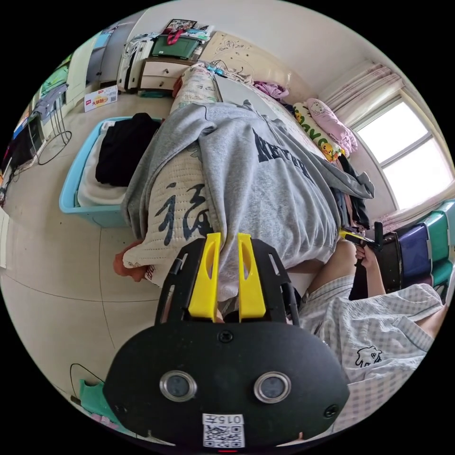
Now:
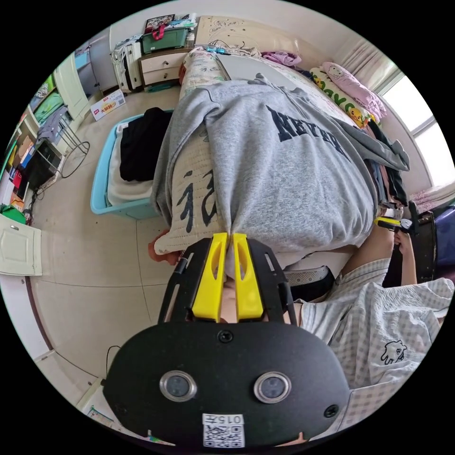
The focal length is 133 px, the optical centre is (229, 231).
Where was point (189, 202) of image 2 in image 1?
[170, 213]
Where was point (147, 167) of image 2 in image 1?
[124, 172]
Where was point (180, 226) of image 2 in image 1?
[158, 238]
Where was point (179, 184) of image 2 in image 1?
[160, 194]
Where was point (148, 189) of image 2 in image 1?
[120, 196]
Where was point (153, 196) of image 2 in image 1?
[124, 203]
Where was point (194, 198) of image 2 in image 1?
[175, 210]
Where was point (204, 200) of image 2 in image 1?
[187, 213]
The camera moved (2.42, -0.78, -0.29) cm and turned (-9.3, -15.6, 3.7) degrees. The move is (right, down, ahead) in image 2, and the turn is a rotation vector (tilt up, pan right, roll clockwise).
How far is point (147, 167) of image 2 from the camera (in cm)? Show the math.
Match in image 1: (124, 172)
Lens distortion: too large to triangulate
Estimated depth ≈ 40.3 cm
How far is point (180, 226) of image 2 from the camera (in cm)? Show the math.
Match in image 1: (158, 238)
Lens distortion: too large to triangulate
Estimated depth ≈ 20.3 cm
